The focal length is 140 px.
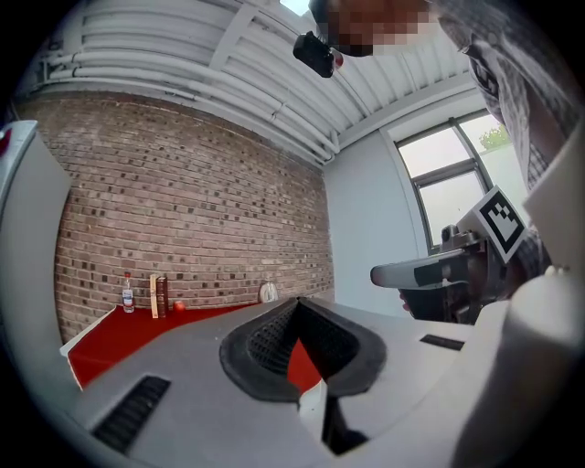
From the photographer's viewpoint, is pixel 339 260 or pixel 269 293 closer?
pixel 269 293

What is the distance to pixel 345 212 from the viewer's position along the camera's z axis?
1780 mm

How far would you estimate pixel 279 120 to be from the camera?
1224 mm

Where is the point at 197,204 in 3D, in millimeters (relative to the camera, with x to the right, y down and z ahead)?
(-715, -204, 892)

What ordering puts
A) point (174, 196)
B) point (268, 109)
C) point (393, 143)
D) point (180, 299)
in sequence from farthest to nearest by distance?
point (393, 143) > point (268, 109) > point (174, 196) > point (180, 299)

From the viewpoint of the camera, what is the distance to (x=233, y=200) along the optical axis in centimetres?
108.9

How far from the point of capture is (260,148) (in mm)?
1373

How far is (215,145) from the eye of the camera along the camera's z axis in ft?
3.394

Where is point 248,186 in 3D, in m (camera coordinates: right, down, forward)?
(-0.427, -0.414, 1.202)

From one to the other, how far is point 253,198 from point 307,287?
1072 mm

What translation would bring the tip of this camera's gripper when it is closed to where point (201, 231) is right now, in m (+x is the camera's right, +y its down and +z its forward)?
(-0.676, -0.055, 0.775)

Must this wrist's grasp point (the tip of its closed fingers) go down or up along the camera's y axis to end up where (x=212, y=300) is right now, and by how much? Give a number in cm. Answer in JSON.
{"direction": "down", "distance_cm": 43.3}

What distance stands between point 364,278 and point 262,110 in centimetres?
215.9

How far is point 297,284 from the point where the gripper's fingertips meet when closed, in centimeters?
134.9

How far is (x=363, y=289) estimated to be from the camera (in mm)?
1483

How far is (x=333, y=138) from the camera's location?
1724 millimetres

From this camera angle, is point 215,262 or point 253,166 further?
point 253,166

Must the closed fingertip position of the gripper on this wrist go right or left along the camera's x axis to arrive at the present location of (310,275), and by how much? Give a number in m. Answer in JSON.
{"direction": "right", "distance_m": 0.168}

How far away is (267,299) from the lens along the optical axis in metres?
0.835

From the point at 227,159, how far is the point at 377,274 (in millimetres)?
1387

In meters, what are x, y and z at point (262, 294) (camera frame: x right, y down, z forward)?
(-0.200, 0.396, 0.813)

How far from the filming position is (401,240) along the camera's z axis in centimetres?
123.2

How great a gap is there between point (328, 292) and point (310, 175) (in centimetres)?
161.2

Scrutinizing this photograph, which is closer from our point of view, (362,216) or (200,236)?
(200,236)

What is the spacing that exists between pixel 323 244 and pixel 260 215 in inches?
36.29

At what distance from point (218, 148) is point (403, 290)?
1.484 meters

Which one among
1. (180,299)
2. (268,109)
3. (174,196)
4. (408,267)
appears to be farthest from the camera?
(268,109)
